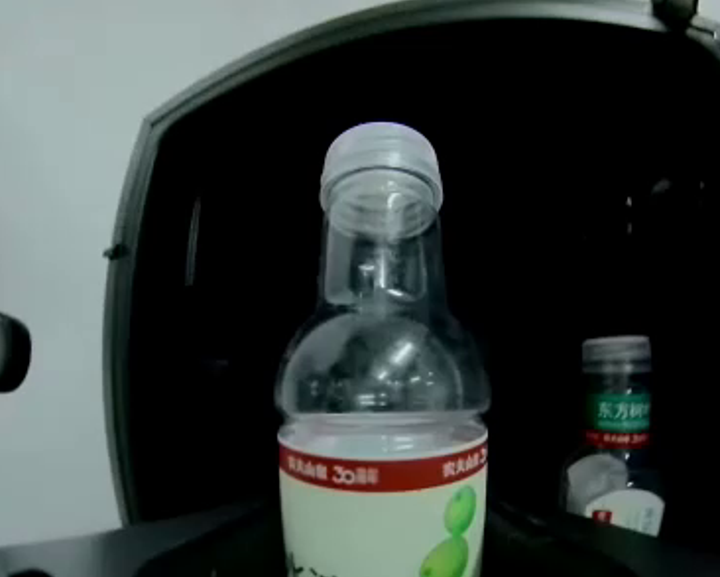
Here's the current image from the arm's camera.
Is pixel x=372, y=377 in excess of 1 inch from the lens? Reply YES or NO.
YES
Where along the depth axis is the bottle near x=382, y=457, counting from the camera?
2.1 inches
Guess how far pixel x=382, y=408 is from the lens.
2.2 inches
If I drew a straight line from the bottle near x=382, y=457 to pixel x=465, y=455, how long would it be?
0.8 inches
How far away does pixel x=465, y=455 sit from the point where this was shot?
2.2 inches
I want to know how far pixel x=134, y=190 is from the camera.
6.8 inches
